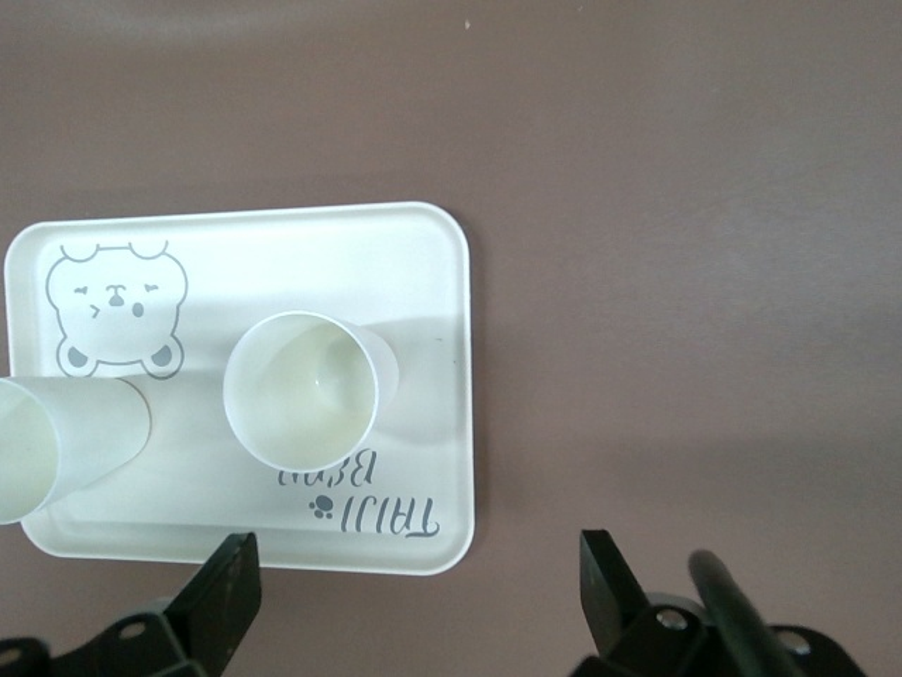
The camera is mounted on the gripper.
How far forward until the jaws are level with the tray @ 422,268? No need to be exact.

Something like 7 inches.

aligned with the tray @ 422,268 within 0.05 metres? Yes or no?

No.

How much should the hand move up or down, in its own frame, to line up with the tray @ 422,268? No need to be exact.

Move 3 inches up.

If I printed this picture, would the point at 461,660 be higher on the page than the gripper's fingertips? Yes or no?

No.

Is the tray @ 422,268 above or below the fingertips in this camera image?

In the camera image, the tray @ 422,268 is above the fingertips.

